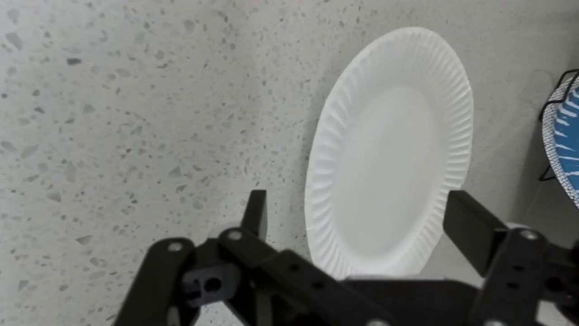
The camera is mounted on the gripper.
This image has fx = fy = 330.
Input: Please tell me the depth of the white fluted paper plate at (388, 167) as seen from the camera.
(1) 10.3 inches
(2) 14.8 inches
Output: (1) 10.3 inches
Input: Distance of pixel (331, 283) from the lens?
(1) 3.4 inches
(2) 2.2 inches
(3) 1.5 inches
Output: (1) 3.4 inches
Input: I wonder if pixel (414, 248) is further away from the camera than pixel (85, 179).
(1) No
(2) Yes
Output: (2) Yes
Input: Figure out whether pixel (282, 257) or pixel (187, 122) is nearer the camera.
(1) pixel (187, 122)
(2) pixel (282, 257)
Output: (2) pixel (282, 257)
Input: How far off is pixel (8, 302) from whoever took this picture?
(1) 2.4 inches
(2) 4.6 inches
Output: (2) 4.6 inches
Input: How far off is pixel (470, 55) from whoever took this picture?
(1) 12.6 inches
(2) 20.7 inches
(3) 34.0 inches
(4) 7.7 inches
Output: (1) 12.6 inches
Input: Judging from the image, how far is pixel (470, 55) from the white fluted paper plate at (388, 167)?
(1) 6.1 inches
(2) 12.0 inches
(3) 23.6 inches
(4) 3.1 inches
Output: (1) 6.1 inches
